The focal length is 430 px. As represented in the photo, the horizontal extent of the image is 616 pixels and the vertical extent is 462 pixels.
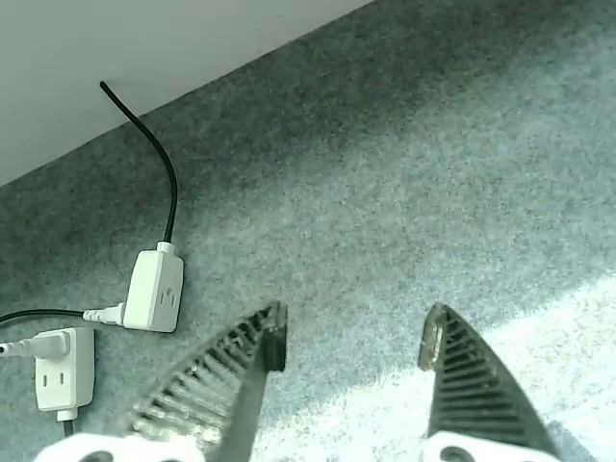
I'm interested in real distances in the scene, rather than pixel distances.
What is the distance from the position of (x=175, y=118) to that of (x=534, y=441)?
322 mm

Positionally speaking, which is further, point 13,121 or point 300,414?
point 13,121

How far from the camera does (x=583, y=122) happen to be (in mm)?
271

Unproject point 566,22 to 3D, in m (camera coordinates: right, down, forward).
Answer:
(0.165, -0.140, 0.291)

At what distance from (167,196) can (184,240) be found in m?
0.038

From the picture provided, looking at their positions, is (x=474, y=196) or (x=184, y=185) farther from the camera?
(x=184, y=185)

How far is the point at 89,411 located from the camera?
28.3cm

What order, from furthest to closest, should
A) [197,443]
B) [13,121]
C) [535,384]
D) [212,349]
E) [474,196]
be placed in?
1. [13,121]
2. [474,196]
3. [535,384]
4. [212,349]
5. [197,443]

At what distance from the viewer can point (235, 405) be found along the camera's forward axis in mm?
87

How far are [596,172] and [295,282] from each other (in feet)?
0.640

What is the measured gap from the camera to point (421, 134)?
29.1cm

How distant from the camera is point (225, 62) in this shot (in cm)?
33.4

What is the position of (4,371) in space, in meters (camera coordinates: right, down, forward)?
(-0.223, 0.099, 0.305)

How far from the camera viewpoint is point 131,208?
1.057 feet

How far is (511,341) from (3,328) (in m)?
0.346

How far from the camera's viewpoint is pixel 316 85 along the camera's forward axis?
0.317m

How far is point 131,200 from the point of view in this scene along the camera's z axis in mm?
324
